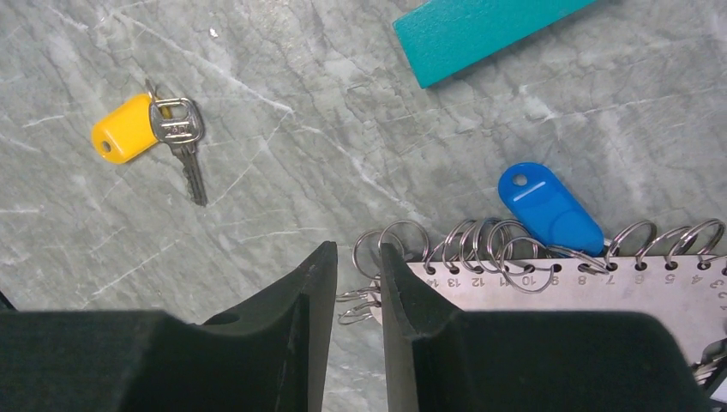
<question>Swinging the camera left or right: which one points it more away from the blue-tagged key located at 536,196?</question>
<answer>left</answer>
<question>Tallying items from right to left across the image, does the yellow-tagged key located at 122,135 get tallied before the blue-tagged key located at 536,196?</question>
<answer>no</answer>
<question>As the wrist camera sees it, which direction, left or right, brings the gripper toward contact with the yellow-tagged key located at 122,135?</question>
<answer>left</answer>
